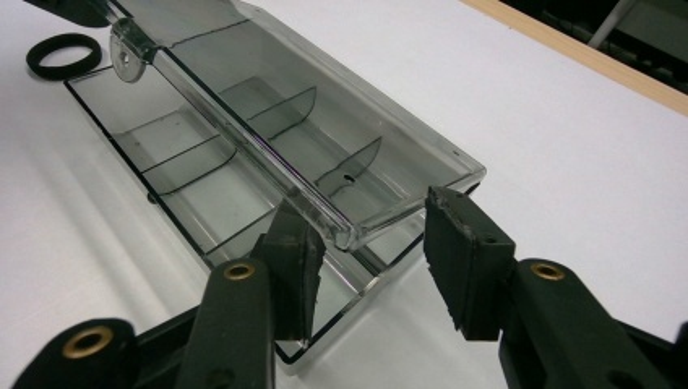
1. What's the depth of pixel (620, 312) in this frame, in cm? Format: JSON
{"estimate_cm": 19.1}
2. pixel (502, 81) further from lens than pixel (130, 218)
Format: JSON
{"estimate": true}
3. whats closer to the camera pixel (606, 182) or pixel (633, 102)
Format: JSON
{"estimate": "pixel (606, 182)"}
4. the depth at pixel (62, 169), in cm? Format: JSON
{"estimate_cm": 20.0}
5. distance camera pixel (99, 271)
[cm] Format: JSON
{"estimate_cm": 16.9}
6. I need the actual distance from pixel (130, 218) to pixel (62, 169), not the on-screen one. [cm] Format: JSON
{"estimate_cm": 5.5}
